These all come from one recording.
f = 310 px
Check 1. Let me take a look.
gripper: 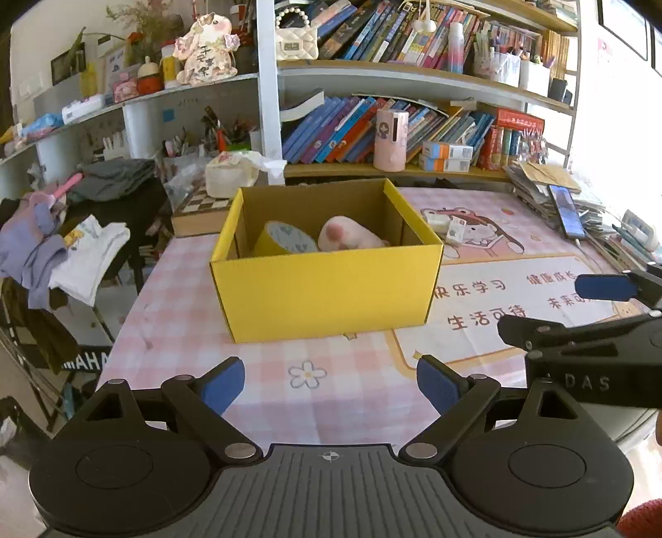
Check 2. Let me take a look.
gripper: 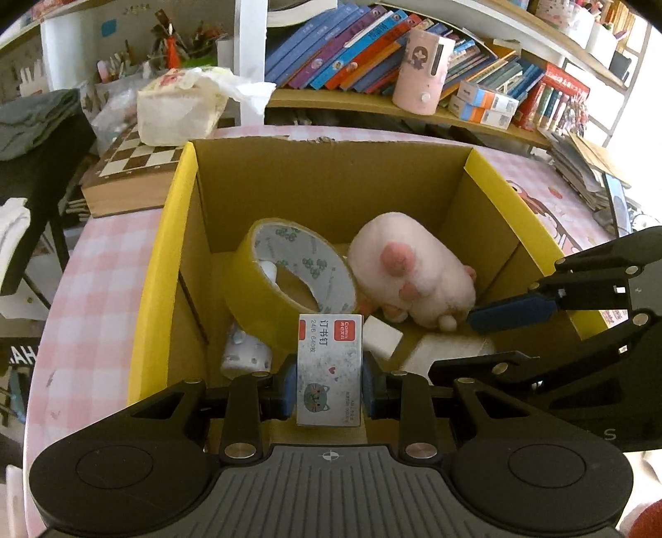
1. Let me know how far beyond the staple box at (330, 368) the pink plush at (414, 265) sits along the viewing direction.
around 6.6 cm
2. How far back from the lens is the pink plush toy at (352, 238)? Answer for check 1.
around 42.3 cm
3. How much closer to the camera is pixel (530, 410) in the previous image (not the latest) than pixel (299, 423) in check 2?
6.3 cm
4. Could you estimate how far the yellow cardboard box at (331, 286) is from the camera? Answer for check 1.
around 32.0 cm
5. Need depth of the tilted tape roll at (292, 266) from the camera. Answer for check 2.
around 25.0 cm
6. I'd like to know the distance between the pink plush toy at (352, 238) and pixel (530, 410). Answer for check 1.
around 37.1 cm
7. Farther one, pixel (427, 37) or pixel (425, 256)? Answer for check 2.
pixel (427, 37)
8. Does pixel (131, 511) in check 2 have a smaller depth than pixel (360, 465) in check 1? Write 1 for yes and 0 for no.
1
